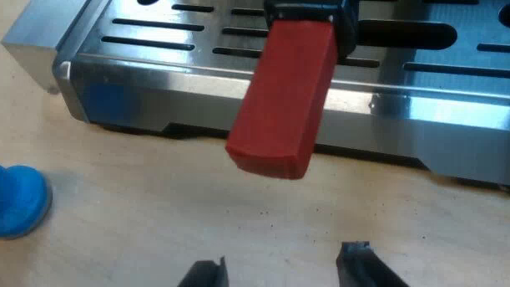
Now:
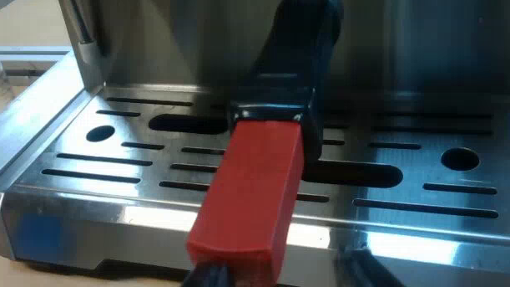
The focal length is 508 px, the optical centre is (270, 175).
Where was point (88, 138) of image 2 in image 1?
[139, 1]
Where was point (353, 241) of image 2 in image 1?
[402, 107]
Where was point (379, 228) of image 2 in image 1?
[430, 94]
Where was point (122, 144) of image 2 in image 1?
[172, 7]
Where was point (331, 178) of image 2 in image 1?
[383, 39]
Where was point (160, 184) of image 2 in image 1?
[213, 51]
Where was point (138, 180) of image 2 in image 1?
[193, 47]
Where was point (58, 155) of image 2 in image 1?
[113, 20]
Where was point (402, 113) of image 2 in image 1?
out of view
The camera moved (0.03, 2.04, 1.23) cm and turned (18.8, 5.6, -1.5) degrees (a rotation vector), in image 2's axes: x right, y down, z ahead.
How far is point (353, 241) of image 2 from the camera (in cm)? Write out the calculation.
Match in image 1: (402, 107)
Lens distortion: small
Corrected for the turn = (402, 107) rotated by (-18.8, -5.6, 1.5) degrees = (350, 278)
Disparity in y = 278 - 241 = 37 px
Pixels from centre = 278 - 175 = 103 px
Depth = (focal length × move down - pixels from centre × move ahead) / disparity = (508 × 2.04 - 103 × 1.23) / 37 = (1036.32 - 126.69) / 37 = 909.63 / 37 = 24.6 cm
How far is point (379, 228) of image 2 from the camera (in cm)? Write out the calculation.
Match in image 1: (430, 94)
Lens distortion: small
Corrected for the turn = (430, 94) rotated by (-18.8, -5.6, 1.5) degrees = (377, 266)
Disparity in y = 266 - 228 = 38 px
Pixels from centre = 266 - 175 = 91 px
Depth = (focal length × move down - pixels from centre × move ahead) / disparity = (508 × 2.04 - 91 × 1.23) / 38 = (1036.32 - 111.93) / 38 = 924.39 / 38 = 24.3 cm
